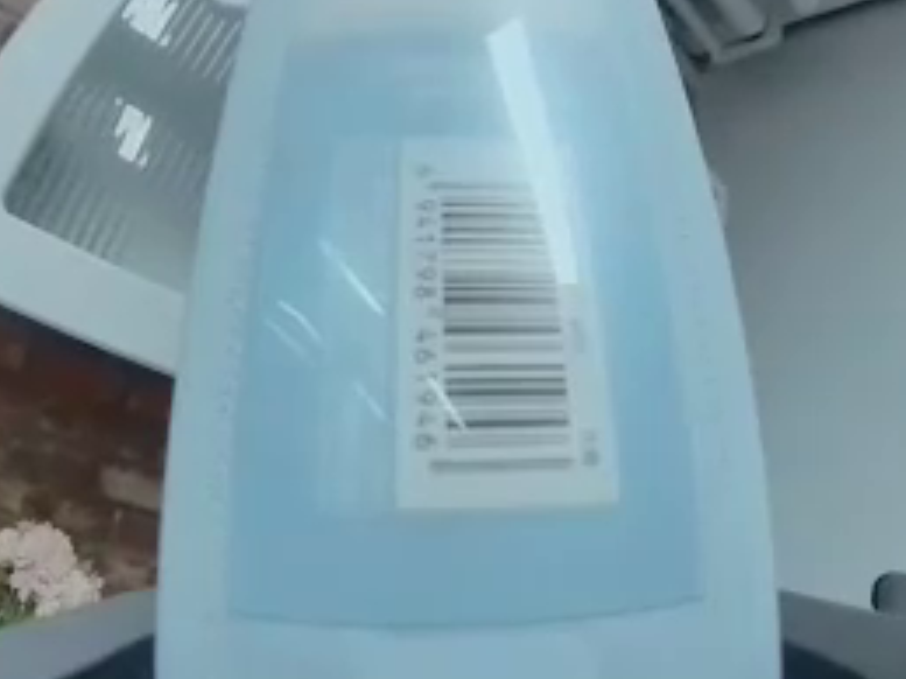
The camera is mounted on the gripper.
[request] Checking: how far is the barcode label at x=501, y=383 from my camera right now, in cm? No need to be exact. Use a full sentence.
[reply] From where the picture was taken, the barcode label at x=501, y=383 is about 7 cm away.
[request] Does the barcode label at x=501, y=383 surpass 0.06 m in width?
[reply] No
